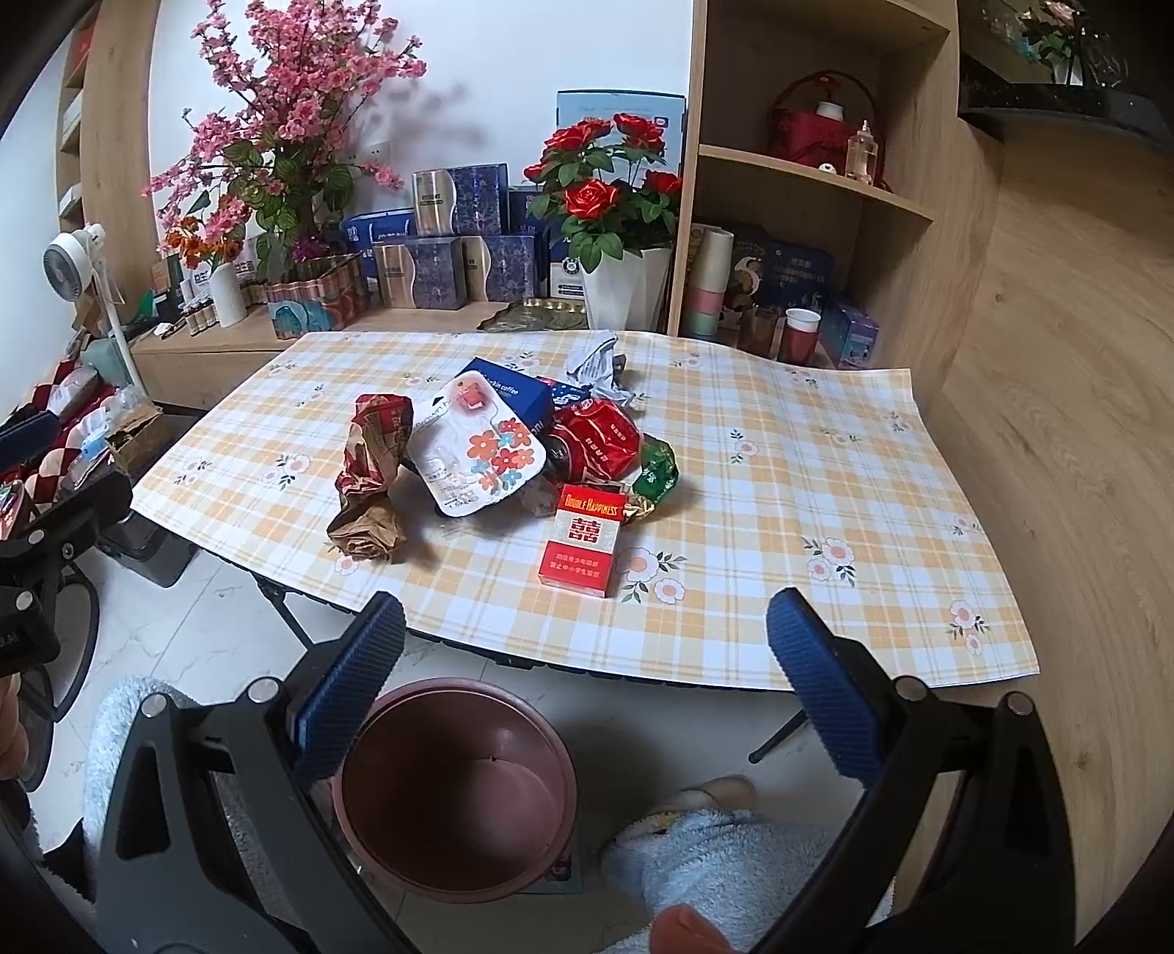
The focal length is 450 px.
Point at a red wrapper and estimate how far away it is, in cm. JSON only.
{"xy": [597, 437], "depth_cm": 49.5}
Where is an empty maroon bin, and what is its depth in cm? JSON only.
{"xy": [455, 784], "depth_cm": 52.6}
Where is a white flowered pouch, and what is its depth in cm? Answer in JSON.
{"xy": [477, 448], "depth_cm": 42.1}
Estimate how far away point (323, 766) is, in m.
0.061
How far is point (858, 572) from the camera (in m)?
0.392
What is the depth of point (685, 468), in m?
0.508
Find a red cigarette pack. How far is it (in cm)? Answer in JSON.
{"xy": [583, 543], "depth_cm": 37.4}
